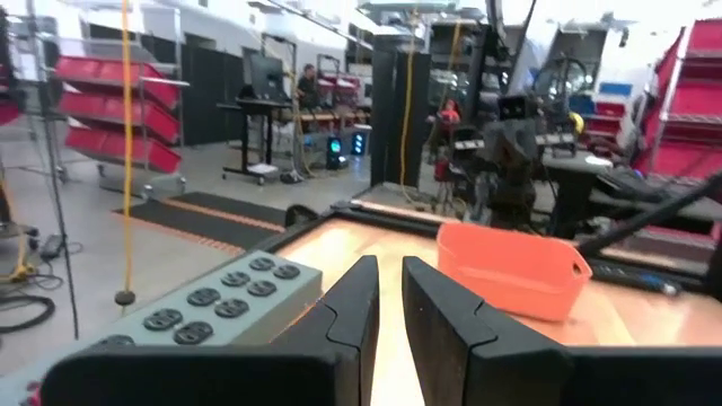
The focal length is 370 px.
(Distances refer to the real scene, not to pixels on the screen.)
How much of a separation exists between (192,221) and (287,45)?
9.998ft

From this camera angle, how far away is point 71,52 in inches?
133.63

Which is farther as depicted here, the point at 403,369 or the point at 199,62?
the point at 199,62

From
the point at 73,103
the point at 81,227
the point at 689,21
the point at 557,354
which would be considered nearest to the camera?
the point at 557,354

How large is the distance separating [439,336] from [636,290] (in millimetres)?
722

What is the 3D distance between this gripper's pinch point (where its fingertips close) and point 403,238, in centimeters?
64.6

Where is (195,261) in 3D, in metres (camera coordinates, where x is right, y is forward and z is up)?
(-1.071, 2.314, -0.345)

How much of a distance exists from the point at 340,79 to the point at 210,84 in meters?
1.737

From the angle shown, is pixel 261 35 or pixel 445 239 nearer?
pixel 445 239

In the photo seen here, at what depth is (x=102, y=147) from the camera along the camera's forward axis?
331.0 cm

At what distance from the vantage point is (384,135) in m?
3.653

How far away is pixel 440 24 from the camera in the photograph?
4.936 m

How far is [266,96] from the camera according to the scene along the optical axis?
3856mm

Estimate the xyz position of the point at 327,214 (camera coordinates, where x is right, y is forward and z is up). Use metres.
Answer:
(-0.079, 0.798, -0.018)

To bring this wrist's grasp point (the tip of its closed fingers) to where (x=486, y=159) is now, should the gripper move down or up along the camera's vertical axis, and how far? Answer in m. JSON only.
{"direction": "up", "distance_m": 0.091}

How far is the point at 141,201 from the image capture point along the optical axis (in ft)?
10.785

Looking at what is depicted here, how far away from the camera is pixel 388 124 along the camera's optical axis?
11.940 ft

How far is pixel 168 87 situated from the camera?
10.806ft

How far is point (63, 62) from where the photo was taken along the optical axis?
3.318m

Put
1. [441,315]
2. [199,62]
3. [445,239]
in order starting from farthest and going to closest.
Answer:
[199,62], [445,239], [441,315]

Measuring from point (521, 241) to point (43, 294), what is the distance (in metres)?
2.398

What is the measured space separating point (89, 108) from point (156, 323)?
3888mm

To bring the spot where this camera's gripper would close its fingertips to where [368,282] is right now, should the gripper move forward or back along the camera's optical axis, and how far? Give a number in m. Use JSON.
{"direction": "back", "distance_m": 0.026}

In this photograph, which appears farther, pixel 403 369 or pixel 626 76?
pixel 626 76

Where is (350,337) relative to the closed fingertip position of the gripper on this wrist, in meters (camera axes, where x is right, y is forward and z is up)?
(-0.012, -0.050, -0.002)

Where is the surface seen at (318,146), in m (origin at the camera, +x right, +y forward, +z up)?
(-0.611, 4.922, 0.817)

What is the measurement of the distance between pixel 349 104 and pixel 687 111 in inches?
152.19
